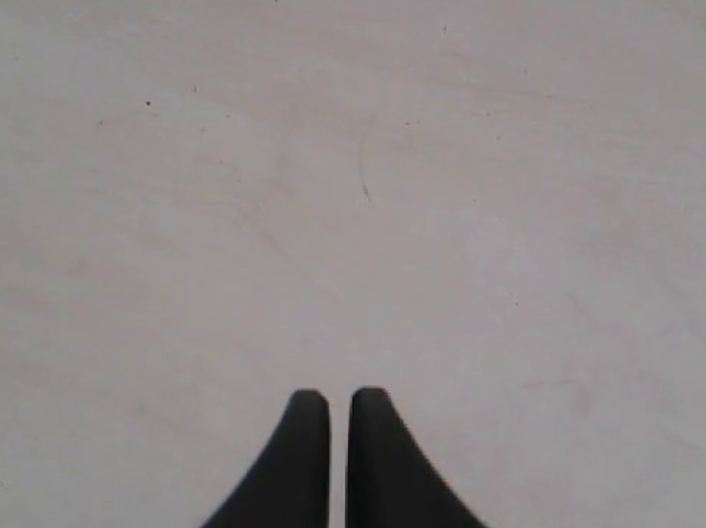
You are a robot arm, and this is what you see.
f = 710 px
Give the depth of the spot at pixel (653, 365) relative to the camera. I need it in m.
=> Approximately 0.273 m.
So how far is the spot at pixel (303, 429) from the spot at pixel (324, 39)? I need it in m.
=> Just about 0.218 m.
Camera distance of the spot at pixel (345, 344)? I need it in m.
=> The camera is 0.289 m from the spot at pixel (345, 344).
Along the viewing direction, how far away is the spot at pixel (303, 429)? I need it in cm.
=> I'd estimate 10.0 cm.
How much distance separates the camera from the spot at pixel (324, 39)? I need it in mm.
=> I'd say 286 mm.
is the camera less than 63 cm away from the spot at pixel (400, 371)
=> Yes
